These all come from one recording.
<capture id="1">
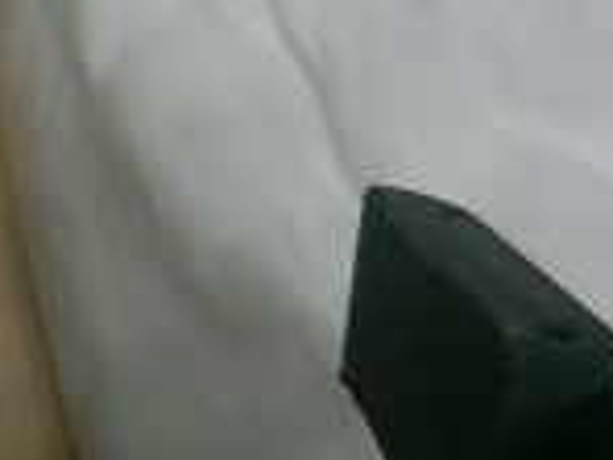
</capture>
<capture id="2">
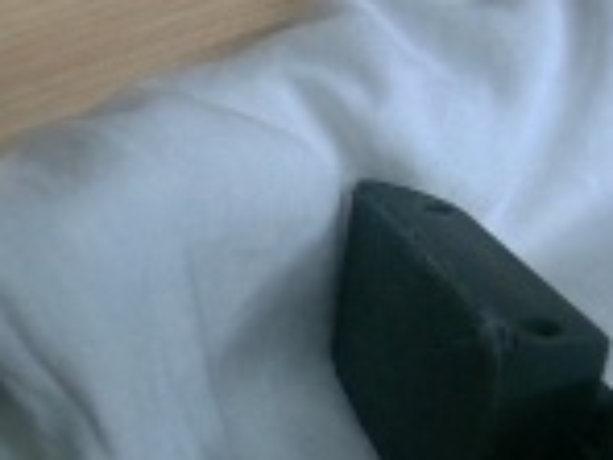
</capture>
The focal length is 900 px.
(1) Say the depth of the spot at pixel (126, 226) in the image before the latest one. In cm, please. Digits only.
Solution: 15.8
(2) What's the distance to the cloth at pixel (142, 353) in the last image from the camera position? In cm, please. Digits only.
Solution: 9.1
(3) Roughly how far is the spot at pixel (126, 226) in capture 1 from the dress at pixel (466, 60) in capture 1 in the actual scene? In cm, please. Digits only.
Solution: 8.2
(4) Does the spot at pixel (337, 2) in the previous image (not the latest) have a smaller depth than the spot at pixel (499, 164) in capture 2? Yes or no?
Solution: No.
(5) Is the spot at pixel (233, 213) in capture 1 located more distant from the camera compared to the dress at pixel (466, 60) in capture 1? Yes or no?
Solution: No.
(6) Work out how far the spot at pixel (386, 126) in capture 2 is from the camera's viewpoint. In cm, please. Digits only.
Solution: 12.2
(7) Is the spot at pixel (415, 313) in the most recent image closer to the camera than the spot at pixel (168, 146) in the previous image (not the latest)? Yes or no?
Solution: Yes.
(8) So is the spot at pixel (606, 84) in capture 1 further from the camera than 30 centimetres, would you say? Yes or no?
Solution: No.
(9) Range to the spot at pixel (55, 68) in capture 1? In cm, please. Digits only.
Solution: 16.9
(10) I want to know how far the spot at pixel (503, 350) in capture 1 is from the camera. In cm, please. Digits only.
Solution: 8.1
